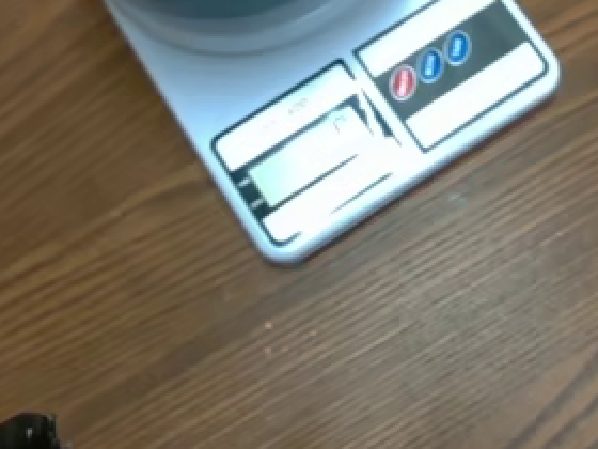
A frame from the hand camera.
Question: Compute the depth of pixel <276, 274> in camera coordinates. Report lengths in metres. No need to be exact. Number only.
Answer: 0.30

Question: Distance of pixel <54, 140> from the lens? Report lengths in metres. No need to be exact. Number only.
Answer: 0.34

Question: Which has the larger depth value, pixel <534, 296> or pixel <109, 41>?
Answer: pixel <109, 41>

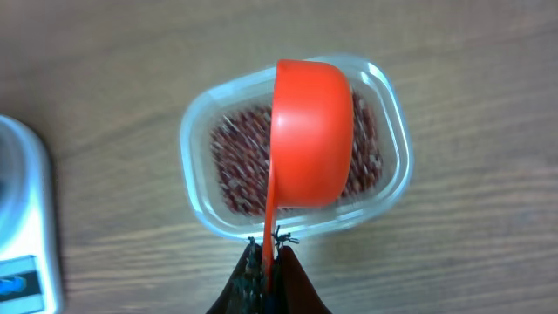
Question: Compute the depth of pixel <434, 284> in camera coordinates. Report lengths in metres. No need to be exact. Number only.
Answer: 0.24

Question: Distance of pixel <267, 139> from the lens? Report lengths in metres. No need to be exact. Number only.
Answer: 0.23

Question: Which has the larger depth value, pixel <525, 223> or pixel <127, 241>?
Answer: pixel <127, 241>

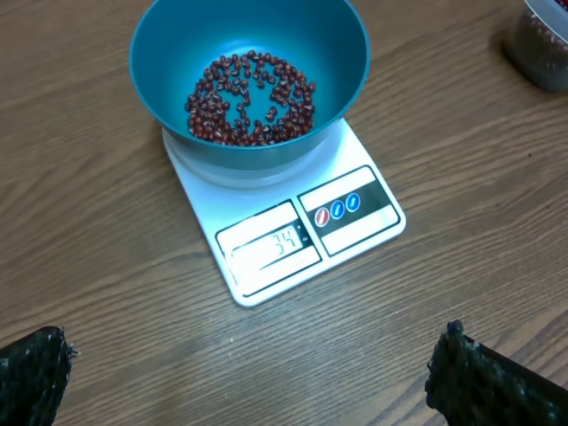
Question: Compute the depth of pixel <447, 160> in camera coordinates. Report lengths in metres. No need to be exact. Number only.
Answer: 0.36

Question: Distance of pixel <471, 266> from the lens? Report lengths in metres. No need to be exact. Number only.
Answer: 0.32

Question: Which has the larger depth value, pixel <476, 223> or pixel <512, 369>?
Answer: pixel <476, 223>

